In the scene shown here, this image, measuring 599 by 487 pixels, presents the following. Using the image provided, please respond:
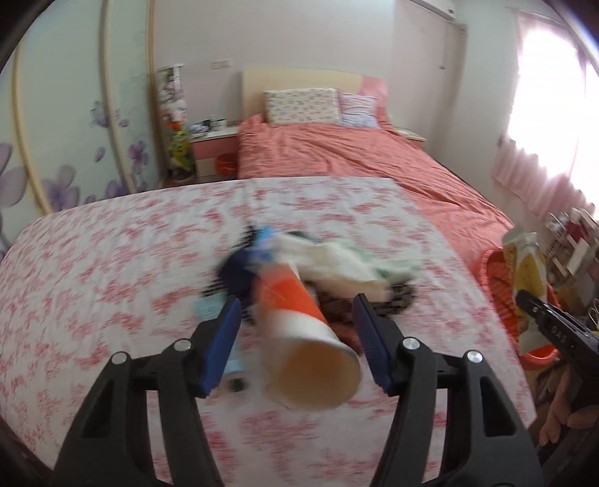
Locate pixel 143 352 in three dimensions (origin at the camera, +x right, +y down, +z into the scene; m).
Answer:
(-0.165, 0.115, 0.185)

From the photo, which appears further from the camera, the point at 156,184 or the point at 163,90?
the point at 156,184

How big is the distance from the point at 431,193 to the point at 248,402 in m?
1.226

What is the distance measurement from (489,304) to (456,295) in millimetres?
67

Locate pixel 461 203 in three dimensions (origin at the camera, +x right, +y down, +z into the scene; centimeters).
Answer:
(87.5, -22.4, 99.4)

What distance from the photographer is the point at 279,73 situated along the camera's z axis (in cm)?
165.5

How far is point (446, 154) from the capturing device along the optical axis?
8.055 ft

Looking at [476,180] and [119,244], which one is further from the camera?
[476,180]

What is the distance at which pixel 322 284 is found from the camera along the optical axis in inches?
7.65

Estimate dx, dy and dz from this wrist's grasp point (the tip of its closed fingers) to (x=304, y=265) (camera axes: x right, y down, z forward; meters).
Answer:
(0.005, -0.018, 0.062)

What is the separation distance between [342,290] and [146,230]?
1.107 feet

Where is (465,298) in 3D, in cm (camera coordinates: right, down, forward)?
(23.5, 7.4, 25.5)

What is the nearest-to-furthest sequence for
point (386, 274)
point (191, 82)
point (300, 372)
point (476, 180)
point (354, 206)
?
point (300, 372)
point (386, 274)
point (354, 206)
point (191, 82)
point (476, 180)

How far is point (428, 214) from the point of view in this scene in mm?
864

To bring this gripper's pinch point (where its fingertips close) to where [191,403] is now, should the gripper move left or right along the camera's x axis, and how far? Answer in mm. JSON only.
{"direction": "left", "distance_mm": 29}

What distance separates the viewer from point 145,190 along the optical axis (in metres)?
1.586

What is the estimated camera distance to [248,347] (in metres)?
0.208

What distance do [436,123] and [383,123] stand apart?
1068 millimetres

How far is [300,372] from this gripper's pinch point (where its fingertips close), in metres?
0.052

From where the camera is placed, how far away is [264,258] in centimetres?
22.3

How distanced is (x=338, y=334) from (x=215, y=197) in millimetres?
335

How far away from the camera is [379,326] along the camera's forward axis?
0.084 metres

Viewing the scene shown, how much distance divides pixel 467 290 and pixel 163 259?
0.441 meters

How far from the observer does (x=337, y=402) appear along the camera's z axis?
8.8 cm

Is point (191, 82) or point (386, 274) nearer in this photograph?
point (386, 274)

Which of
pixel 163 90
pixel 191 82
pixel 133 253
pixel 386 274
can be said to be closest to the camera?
pixel 386 274

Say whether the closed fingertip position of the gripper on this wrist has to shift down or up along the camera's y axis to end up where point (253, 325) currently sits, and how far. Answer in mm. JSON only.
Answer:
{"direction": "down", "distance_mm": 49}
